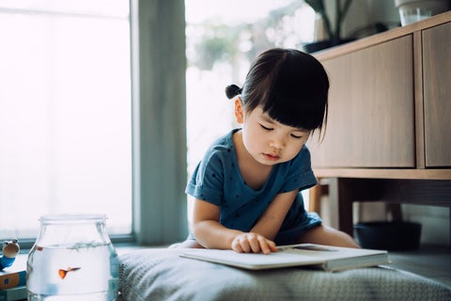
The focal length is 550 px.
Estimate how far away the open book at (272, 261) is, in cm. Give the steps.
Endpoints: (180, 255), (388, 258)
Real size ≈ 33.1 cm
Size in pixels = √((388 − 180)² + (258 − 255)²) = 208 px
Distance from the camera = focal length × real size / size in pixels = 550 × 33.1 / 208 = 87.5 cm
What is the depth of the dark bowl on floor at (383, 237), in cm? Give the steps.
Endpoints: (355, 235), (421, 235)
Real size ≈ 22.7 cm
Size in pixels = 421 − 355 = 66 px
Distance from the camera = focal length × real size / size in pixels = 550 × 22.7 / 66 = 189.2 cm
